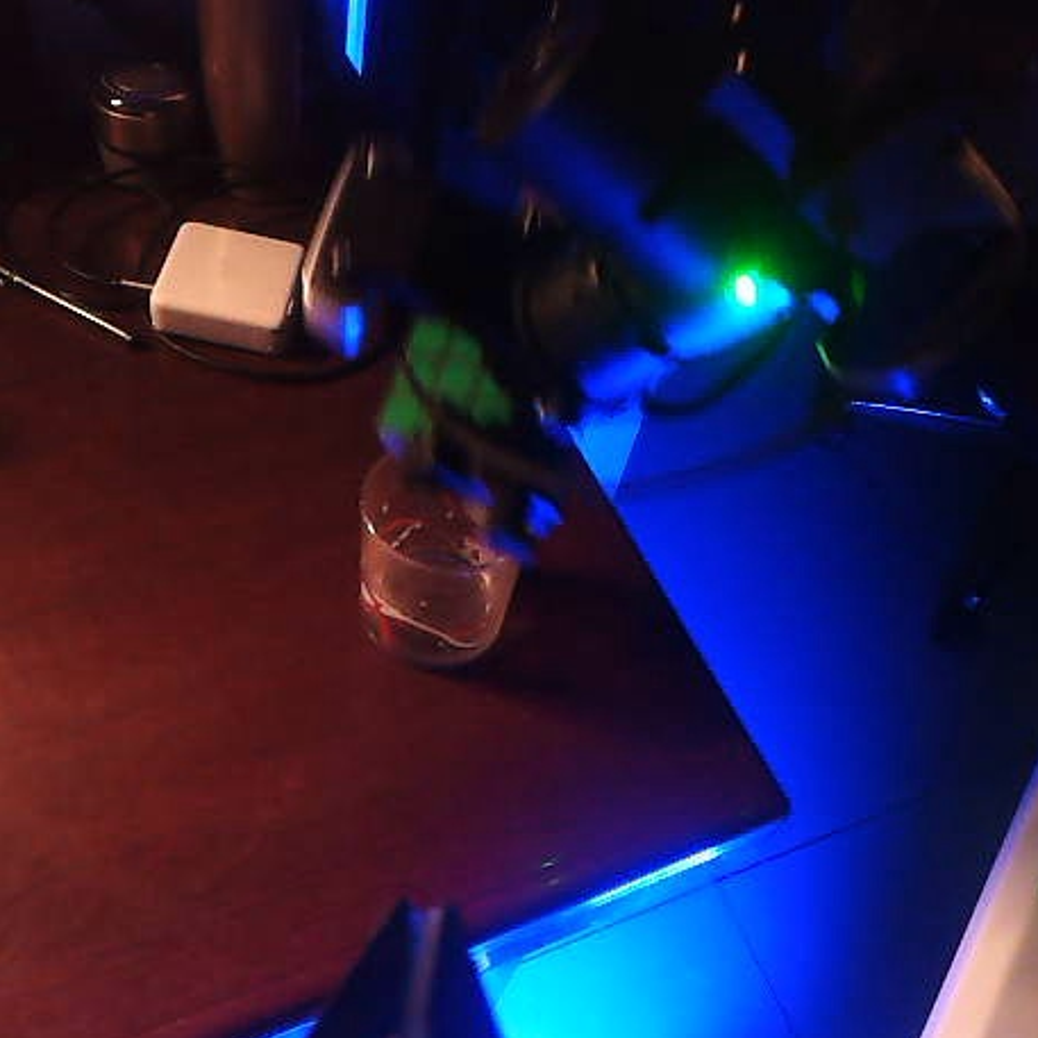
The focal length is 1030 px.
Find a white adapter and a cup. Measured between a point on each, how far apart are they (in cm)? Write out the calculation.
White adapter: at (223, 285), depth ≈ 62.2 cm
Cup: at (437, 587), depth ≈ 46.0 cm
Difference across the image ≈ 22.1 cm
Depth difference = 62.2 − 46.0 = 16.2 cm
Total distance = √(difference across the image² + depth difference²) = √(22.1² + 16.2²) = 27.4 cm
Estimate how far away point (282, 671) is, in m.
0.50
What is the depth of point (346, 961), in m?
0.43
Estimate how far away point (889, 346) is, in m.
0.31
